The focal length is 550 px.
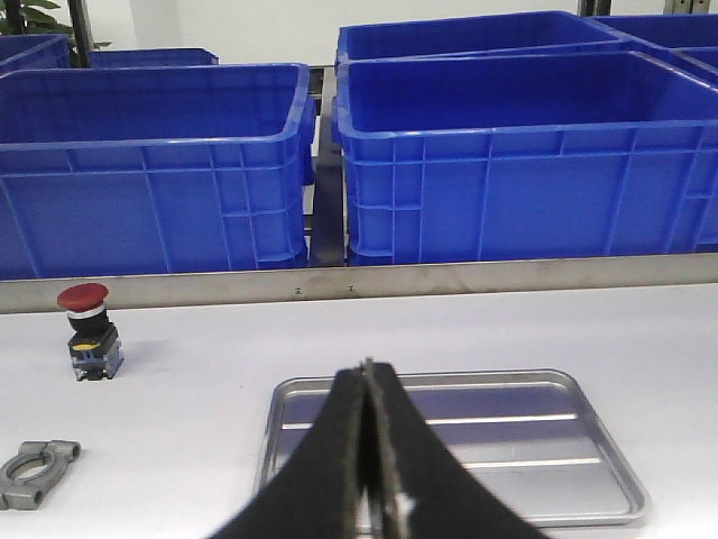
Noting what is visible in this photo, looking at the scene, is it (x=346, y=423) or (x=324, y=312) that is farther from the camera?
(x=324, y=312)

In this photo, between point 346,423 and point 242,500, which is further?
point 242,500

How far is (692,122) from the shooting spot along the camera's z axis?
0.510m

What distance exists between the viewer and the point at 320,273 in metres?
0.582

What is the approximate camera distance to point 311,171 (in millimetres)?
783

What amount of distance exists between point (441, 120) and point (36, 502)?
66.2 centimetres

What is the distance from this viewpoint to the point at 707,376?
44.6 cm

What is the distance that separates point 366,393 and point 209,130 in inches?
30.46

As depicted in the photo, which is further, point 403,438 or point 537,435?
point 537,435

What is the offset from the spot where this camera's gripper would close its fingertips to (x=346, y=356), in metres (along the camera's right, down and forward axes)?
(-0.011, 0.056, 0.373)

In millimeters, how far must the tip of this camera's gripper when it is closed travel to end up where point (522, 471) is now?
283

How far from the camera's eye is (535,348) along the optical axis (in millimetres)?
490

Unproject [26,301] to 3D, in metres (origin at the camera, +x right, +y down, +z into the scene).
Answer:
(-0.348, 0.047, 0.590)

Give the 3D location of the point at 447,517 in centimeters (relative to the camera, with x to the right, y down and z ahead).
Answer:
(1.1, 3.0, 6.4)

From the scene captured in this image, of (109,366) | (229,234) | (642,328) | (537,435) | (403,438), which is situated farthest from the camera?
(229,234)

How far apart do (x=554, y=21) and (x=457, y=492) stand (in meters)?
1.119

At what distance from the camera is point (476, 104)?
0.794m

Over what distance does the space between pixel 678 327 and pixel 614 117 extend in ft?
1.259

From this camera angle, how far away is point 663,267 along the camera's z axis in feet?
1.920

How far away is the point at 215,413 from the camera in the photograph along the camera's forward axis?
1.394ft

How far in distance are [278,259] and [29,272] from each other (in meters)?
0.262

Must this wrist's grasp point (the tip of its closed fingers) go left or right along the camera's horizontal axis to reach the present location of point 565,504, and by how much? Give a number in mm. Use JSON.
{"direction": "right", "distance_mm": 122}

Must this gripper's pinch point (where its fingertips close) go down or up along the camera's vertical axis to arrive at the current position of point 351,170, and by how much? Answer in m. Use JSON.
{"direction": "up", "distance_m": 0.118}

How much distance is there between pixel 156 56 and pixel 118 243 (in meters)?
1.691

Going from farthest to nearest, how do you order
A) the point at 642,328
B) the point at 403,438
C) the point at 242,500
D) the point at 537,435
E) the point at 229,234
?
the point at 229,234, the point at 642,328, the point at 537,435, the point at 242,500, the point at 403,438

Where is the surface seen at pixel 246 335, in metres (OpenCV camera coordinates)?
(-0.104, 0.075, 0.527)

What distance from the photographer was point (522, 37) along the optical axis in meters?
1.041
